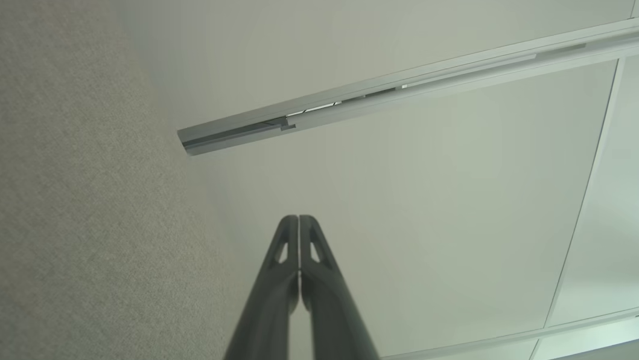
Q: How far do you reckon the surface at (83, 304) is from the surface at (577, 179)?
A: My estimate is 107.6 cm.
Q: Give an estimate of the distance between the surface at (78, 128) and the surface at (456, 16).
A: Just about 68.0 cm.
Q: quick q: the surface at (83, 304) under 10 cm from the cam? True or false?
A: False.
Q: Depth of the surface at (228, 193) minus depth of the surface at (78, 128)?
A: Around 56.1 cm deeper.
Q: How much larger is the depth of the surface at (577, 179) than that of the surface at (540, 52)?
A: About 14.4 cm further away.
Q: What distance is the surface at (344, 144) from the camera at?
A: Around 73.0 cm.
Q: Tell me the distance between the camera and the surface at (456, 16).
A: The camera is 62.3 cm from the surface at (456, 16).
